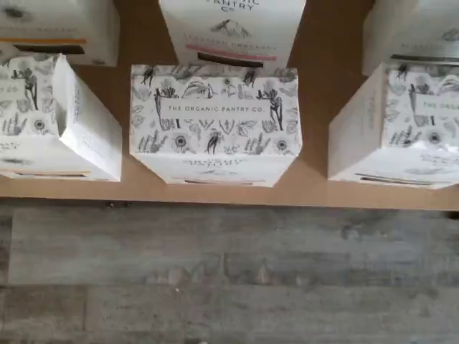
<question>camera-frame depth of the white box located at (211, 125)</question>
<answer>30.2 centimeters</answer>
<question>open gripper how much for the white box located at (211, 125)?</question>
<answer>11.8 centimeters</answer>
